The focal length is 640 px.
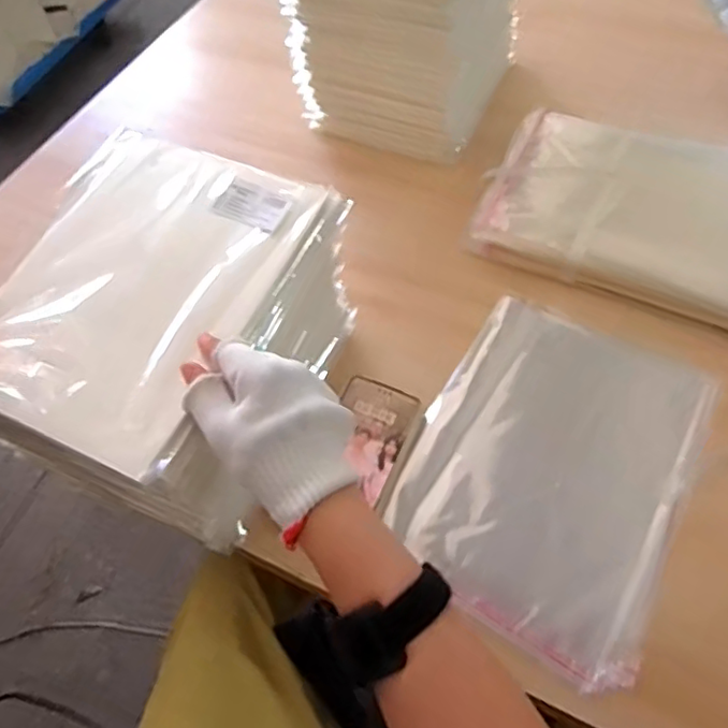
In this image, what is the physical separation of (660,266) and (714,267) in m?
0.050

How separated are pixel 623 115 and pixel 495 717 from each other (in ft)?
3.124

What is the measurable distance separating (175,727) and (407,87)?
72.9 centimetres

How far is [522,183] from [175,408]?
1.686 feet

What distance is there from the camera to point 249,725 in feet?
1.925

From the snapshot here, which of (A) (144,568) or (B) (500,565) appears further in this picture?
(A) (144,568)

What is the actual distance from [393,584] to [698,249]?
1.754ft

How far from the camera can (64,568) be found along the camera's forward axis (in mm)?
1372

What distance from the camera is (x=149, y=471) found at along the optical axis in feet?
1.261

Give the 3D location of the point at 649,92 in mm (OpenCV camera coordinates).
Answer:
(449, -430, 999)

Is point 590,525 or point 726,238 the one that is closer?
point 590,525

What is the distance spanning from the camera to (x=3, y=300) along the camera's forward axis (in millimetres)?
455

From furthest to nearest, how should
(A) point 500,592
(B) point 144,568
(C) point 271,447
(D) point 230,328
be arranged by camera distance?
(B) point 144,568
(A) point 500,592
(D) point 230,328
(C) point 271,447

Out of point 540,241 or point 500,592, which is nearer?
point 500,592

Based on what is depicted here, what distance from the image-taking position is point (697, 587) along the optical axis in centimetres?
63.3

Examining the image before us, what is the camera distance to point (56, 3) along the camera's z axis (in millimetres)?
2013

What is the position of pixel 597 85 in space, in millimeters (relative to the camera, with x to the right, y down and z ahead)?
(387, -464, 1045)

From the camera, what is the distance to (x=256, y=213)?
19.21 inches

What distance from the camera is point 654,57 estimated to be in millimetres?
999

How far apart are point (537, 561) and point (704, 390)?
0.242m

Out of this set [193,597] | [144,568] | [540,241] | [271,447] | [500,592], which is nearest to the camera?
[271,447]

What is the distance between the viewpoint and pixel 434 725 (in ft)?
1.123

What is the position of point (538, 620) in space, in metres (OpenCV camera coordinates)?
(0.141, 0.206, 0.552)
